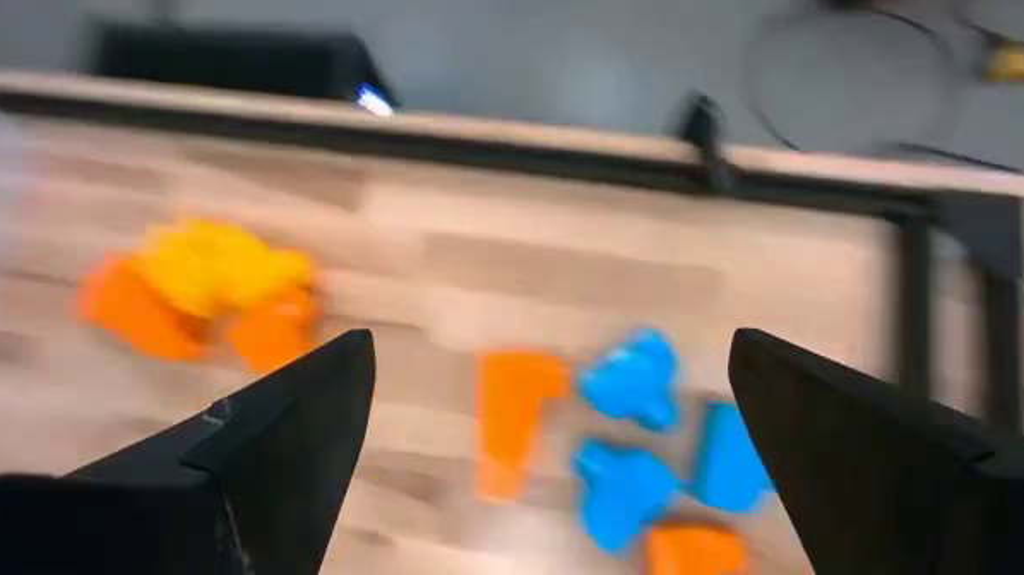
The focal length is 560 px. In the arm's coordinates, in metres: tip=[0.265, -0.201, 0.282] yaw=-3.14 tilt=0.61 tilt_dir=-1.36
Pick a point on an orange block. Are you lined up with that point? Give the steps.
Orange block: pixel (689, 550)
Spot straight below the gripper: (586, 386)
Gap right in the image ≈ 0.060 m
Gap up in the image ≈ -0.098 m
Image right, in the arm's axes = (cos(yaw), sin(yaw)) = (cos(-3.14), sin(-3.14)) = (-1.000, -0.002)
Image up, in the arm's axes = (-sin(yaw), cos(yaw)) = (0.002, -1.000)
Move = gap right × image right + gap up × image up = 0.060 × (-1.000, -0.002) + (-0.098) × (0.002, -1.000) = (-0.060, 0.098) m
Target = tip + move = (0.265, -0.201) + (-0.060, 0.098) = (0.205, -0.103) m
Length of the move = √((-0.060)² + 0.098²) = 0.115 m
Lined up (within 0.02 m)? 0.115 ≥ 0.02, so no
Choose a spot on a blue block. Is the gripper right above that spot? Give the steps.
Blue block: pixel (627, 380)
Spot straight below the gripper: (586, 386)
Gap right in the image ≈ 0.026 m
Gap up in the image ≈ 0.003 m
Image right, in the arm's axes = (cos(yaw), sin(yaw)) = (cos(-3.14), sin(-3.14)) = (-1.000, -0.002)
Image up, in the arm's axes = (-sin(yaw), cos(yaw)) = (0.002, -1.000)
Move = gap right × image right + gap up × image up = 0.026 × (-1.000, -0.002) + 0.003 × (0.002, -1.000) = (-0.026, -0.003) m
Target = tip + move = (0.265, -0.201) + (-0.026, -0.003) = (0.239, -0.204) m
Length of the move = √((-0.026)² + (-0.003)²) = 0.026 m
Lined up (within 0.02 m)? 0.026 ≥ 0.02, so no
